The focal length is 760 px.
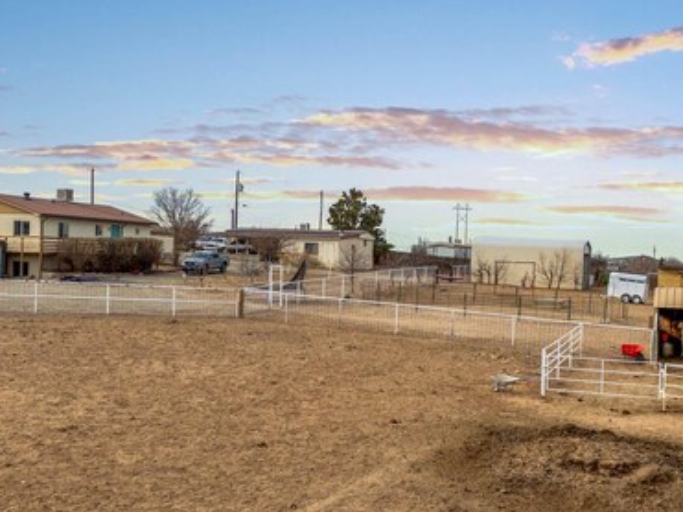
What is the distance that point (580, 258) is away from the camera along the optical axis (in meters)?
62.3

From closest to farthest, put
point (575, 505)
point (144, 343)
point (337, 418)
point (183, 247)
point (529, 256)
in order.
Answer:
point (575, 505) → point (337, 418) → point (144, 343) → point (529, 256) → point (183, 247)

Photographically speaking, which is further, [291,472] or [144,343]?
[144,343]

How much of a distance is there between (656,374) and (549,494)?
11865mm

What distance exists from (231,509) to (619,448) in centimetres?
657

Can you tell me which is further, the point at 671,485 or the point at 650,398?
the point at 650,398

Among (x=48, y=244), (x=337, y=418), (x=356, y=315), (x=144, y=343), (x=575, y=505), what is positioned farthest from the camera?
(x=48, y=244)

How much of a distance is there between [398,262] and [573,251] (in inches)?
814

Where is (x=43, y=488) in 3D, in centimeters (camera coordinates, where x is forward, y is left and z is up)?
(1121, 433, -340)

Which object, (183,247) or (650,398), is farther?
(183,247)

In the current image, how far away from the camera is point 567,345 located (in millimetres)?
23665

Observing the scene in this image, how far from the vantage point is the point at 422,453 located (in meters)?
13.0

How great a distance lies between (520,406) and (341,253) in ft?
158

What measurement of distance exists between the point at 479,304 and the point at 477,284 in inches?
749

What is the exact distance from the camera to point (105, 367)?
19.0 metres

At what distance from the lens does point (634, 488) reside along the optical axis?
10.9 m

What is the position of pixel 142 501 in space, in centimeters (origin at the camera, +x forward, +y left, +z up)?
(1077, 280, -348)

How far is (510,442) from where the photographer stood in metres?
13.5

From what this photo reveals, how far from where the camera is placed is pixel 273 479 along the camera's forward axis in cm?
1170

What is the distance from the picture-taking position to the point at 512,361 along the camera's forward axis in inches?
872

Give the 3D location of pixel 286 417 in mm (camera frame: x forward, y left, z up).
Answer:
(15447, 1118, -3300)

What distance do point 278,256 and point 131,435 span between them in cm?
5250

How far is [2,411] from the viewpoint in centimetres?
1508
